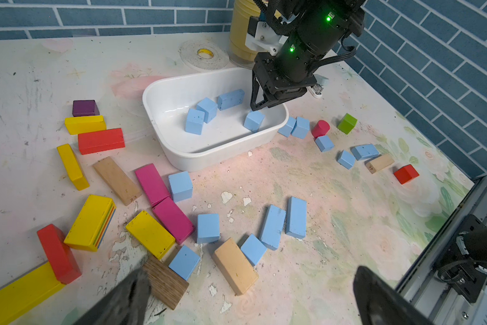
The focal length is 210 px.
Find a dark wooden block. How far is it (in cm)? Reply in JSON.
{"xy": [165, 281], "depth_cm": 24.9}
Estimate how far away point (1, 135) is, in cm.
30.3
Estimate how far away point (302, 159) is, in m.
0.432
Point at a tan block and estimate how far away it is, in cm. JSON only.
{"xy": [380, 162], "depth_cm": 48.0}
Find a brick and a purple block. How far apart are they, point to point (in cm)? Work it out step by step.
Brick: at (231, 99), depth ≈ 43.4 cm
Purple block: at (86, 108), depth ≈ 33.6 cm
Gap in the image plane ≈ 22.5 cm
Depth gap = 43.4 − 33.6 = 9.8 cm
Total distance = √(gap in the image plane² + depth gap²) = √(22.5² + 9.8²) = 24.5 cm
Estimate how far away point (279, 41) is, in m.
0.336
